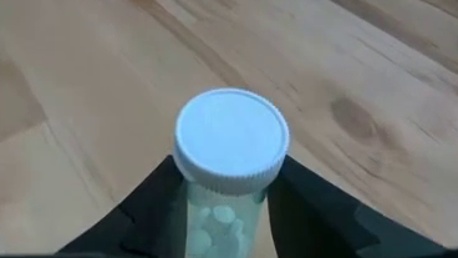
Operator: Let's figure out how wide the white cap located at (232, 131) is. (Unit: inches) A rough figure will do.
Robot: Roughly 1 in
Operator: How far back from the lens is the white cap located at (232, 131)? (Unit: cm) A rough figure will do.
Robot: Roughly 9 cm
